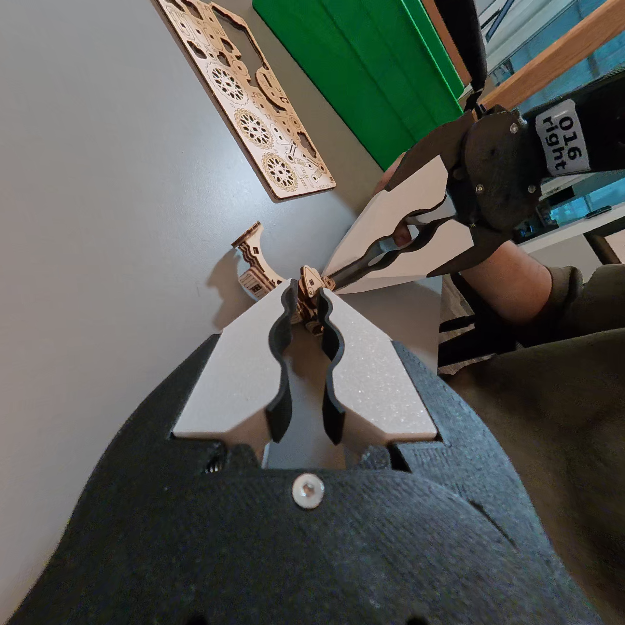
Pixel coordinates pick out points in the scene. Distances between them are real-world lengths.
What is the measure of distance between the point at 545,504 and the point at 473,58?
165.4 centimetres

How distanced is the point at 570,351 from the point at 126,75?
428 millimetres

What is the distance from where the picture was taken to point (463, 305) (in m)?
2.37

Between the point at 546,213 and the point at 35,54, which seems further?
the point at 546,213

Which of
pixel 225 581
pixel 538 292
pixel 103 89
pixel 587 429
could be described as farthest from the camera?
pixel 538 292

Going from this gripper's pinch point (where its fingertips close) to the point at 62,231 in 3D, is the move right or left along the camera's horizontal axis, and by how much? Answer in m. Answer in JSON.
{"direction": "left", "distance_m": 0.101}

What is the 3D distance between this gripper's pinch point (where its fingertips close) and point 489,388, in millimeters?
268

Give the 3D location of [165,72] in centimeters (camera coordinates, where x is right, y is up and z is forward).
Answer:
(-9.3, 15.1, 16.5)

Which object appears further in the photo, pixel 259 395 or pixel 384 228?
pixel 384 228

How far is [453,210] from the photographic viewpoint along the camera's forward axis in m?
0.19

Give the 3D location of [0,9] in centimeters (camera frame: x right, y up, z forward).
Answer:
(-13.8, 13.3, 11.6)

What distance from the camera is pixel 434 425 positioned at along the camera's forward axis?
66mm

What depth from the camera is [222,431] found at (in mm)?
64

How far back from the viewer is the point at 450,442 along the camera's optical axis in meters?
0.06

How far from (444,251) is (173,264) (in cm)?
16.4

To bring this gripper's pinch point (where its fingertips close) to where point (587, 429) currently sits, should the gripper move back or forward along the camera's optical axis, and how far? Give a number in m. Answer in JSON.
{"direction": "forward", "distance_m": 0.068}

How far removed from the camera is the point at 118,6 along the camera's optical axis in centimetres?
15.7

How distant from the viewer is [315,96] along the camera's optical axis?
0.961 ft

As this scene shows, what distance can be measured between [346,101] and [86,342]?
13.81 inches

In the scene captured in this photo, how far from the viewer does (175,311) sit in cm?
12.6

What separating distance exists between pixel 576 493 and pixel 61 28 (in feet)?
1.42

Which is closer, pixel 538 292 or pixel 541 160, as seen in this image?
pixel 541 160

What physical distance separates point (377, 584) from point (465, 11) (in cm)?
168.1

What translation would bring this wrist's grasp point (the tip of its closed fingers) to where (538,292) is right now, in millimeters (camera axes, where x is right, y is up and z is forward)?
(290, 12, 184)

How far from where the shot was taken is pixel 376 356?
0.285ft

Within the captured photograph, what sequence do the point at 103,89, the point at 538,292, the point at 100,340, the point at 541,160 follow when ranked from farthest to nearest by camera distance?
1. the point at 538,292
2. the point at 541,160
3. the point at 103,89
4. the point at 100,340

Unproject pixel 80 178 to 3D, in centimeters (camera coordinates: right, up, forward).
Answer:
(-10.3, 6.0, 11.6)
